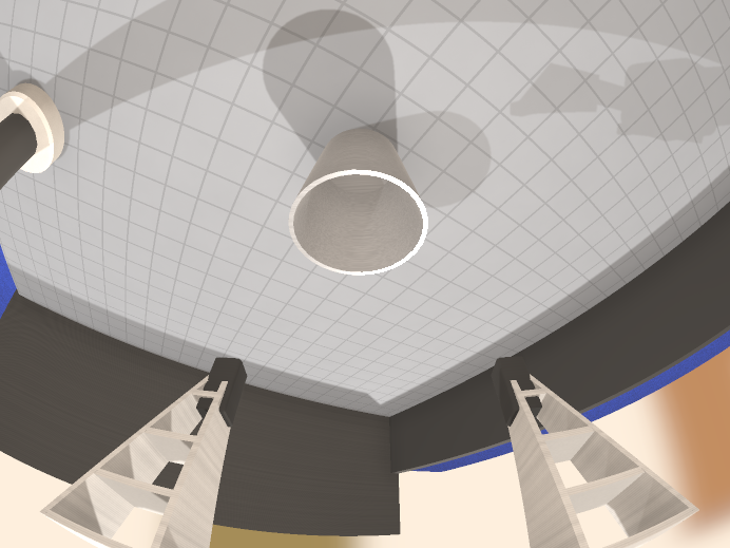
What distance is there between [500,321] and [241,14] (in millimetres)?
435

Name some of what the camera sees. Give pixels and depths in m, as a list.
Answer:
- cup (358, 207): 0.272 m

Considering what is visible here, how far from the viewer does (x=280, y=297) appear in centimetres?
39.4

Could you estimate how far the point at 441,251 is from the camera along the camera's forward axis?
0.338 meters

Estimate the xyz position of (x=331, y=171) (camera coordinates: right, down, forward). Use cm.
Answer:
(-1.8, -5.5, 18.3)

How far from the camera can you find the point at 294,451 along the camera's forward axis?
56.8 centimetres

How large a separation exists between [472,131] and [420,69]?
0.063 meters

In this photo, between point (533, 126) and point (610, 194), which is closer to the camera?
point (533, 126)

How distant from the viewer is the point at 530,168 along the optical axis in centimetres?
26.1

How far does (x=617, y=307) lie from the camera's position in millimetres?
379

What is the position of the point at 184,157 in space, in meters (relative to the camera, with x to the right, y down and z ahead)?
(-0.150, -0.096, 0.252)

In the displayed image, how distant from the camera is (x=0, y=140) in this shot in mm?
154

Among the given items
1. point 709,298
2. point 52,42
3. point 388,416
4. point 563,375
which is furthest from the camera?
point 388,416

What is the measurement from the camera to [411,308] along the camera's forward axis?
1.347 ft

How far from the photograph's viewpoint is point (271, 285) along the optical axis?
1.240ft

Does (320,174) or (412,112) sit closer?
(320,174)

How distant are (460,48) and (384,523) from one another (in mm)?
738

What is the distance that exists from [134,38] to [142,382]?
1.678 feet
